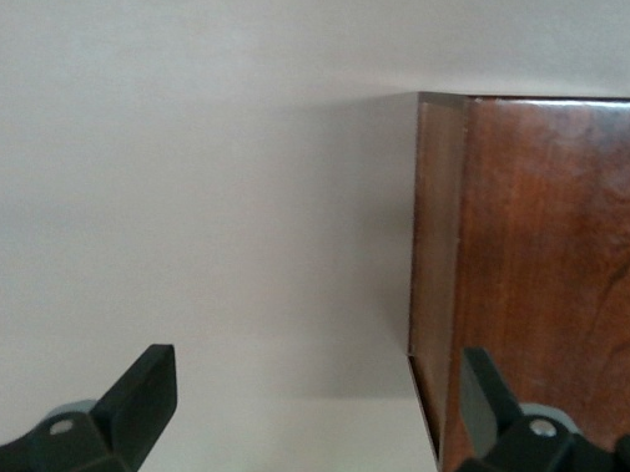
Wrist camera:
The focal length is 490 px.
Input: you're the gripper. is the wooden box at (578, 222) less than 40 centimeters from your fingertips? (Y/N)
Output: Y.
